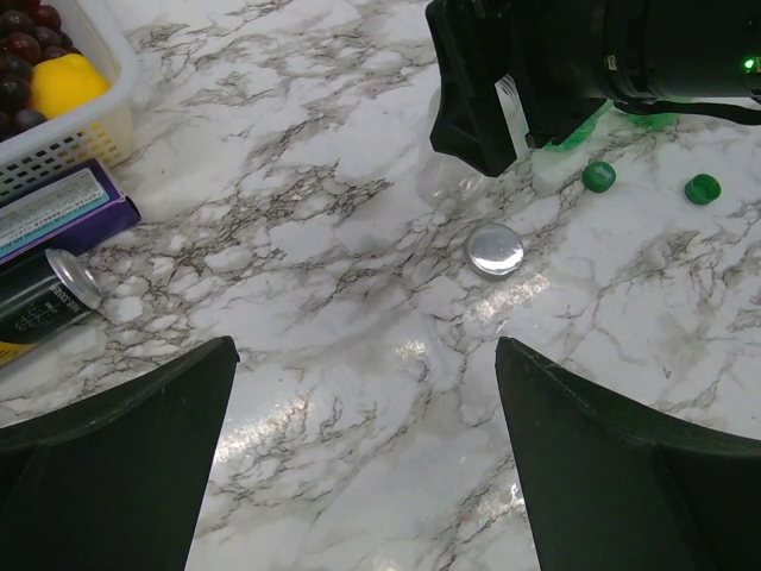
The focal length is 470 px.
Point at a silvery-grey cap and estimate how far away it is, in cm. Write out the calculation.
Location: (494, 250)
Edges: (472, 229), (514, 271)
Size in pixels = sqrt((514 - 472)^2 + (271 - 229)^2) = 59 px
True size ≈ 5.3 cm
Distance = focal length * true size / size in pixels = 470 * 5.3 / 59 = 42.2 cm
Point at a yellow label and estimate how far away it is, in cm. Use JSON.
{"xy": [11, 352], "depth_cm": 33.4}
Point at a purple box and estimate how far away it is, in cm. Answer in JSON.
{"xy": [60, 214], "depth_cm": 36.1}
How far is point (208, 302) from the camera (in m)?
0.391
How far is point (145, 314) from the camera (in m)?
0.383
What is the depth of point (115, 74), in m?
0.356
